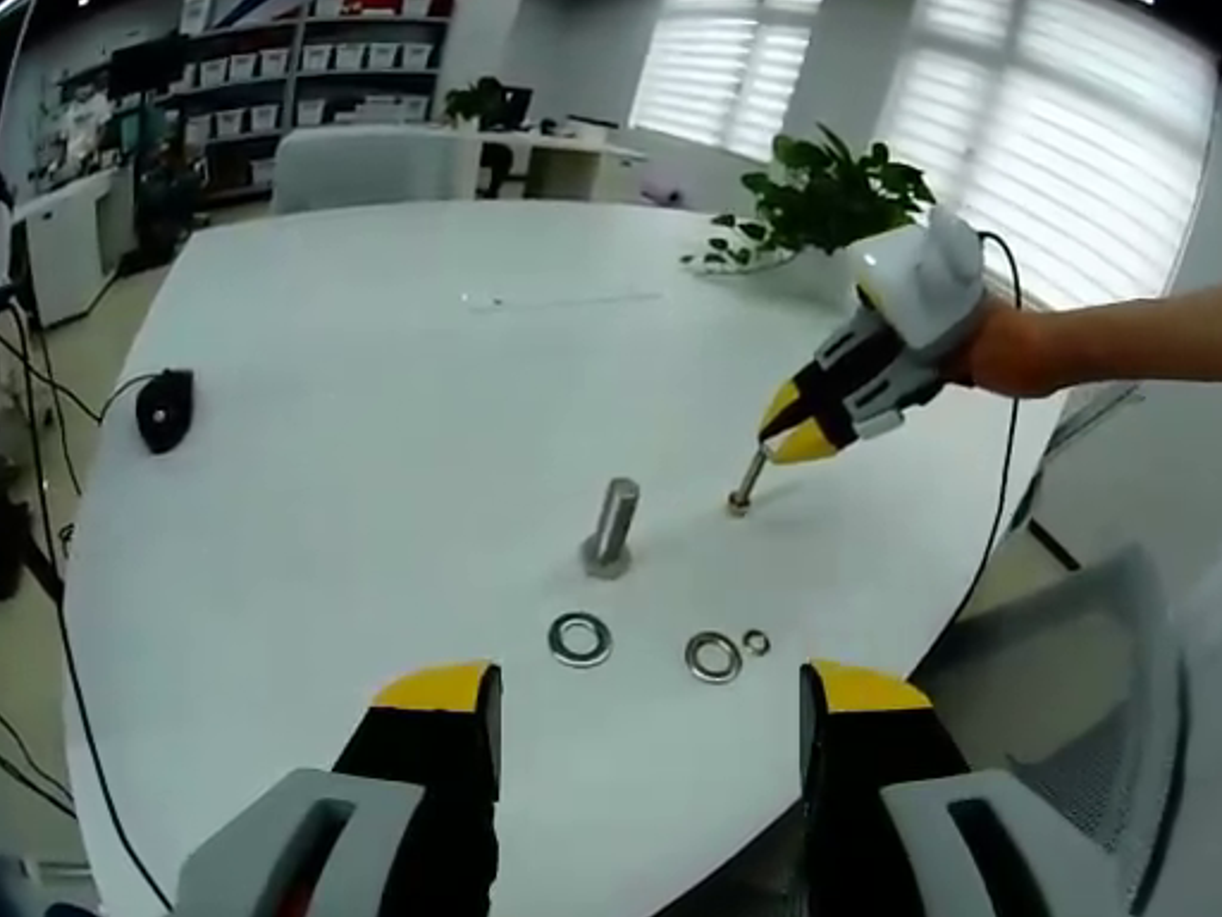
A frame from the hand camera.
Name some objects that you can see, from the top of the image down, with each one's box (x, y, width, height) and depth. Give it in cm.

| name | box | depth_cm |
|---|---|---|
| white storage bin | [368, 43, 31, 26] | 274.8 |
| white storage bin | [401, 43, 31, 29] | 291.0 |
| green potted plant | [683, 124, 253, 165] | 85.3 |
| gray office chair | [272, 127, 186, 88] | 85.7 |

